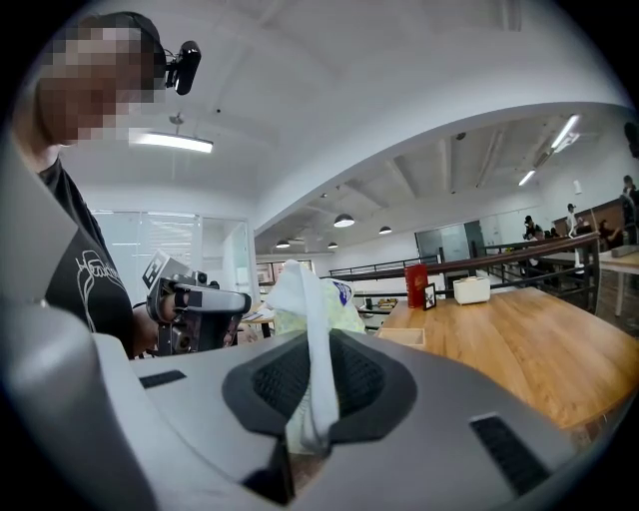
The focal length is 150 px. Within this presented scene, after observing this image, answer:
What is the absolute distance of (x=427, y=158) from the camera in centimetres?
323.1

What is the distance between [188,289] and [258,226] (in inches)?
128.57

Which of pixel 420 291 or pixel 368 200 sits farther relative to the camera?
pixel 368 200

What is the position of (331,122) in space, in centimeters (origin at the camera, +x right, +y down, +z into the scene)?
(16.1, -193.3, 178.5)

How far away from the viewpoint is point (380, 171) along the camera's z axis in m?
3.914

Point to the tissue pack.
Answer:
[311,299]

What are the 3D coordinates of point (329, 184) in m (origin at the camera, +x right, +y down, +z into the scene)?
(0.118, -0.920, 1.865)

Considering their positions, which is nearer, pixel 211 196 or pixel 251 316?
pixel 251 316

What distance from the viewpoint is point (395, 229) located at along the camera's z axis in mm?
5939

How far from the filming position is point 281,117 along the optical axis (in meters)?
2.031

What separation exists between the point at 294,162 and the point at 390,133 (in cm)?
168.0

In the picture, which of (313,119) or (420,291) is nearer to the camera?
(420,291)

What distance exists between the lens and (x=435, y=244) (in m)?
5.297

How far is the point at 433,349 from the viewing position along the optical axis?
409 mm

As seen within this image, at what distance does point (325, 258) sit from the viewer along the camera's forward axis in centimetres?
699.4

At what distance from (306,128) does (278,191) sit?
124.0 cm

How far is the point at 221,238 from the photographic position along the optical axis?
2.847 meters

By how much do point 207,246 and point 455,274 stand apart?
7482mm
